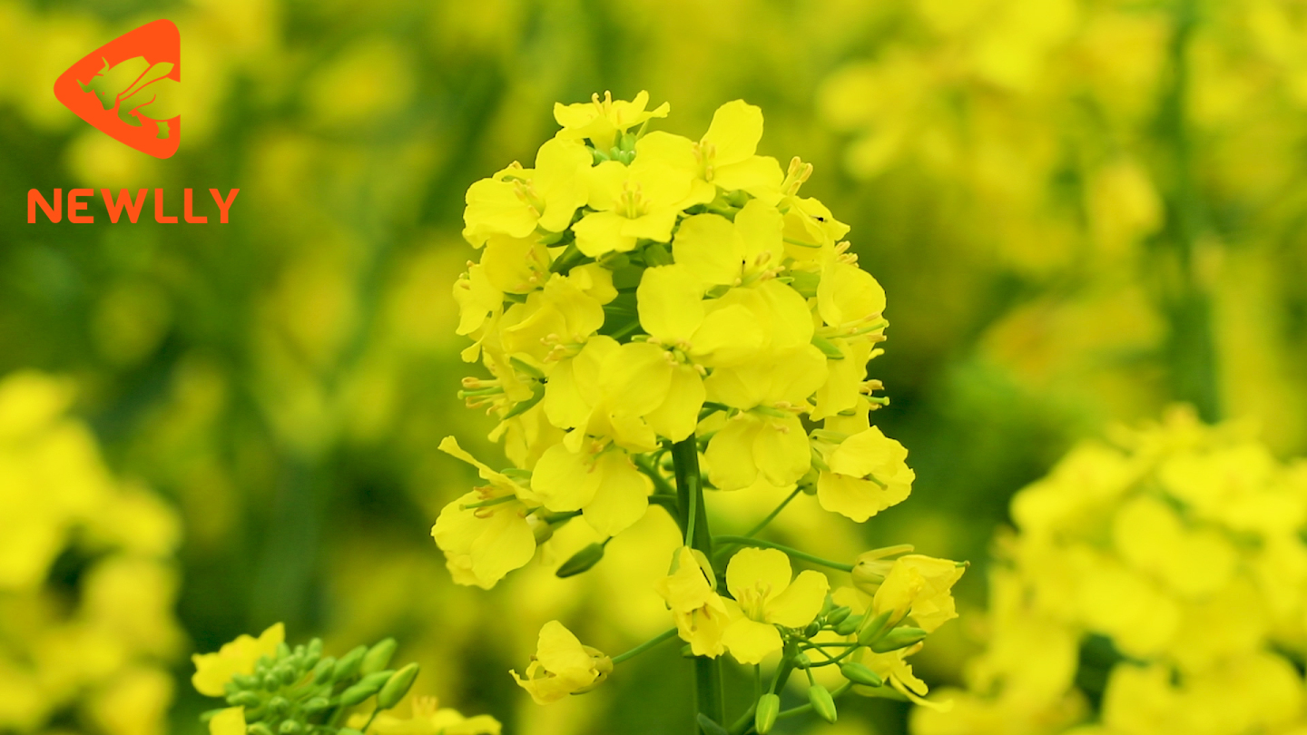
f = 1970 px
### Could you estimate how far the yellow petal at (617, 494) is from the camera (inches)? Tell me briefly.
Maybe 12.1 inches.

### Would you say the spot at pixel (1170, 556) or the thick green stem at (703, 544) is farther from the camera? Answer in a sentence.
The spot at pixel (1170, 556) sits farther back.

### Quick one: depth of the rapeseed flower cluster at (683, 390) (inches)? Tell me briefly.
Close to 11.8 inches.

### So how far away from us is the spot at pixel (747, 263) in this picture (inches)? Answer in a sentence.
The camera is 11.9 inches from the spot at pixel (747, 263).

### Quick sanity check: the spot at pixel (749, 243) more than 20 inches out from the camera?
no

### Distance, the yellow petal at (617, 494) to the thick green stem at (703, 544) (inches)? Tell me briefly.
approx 0.8 inches

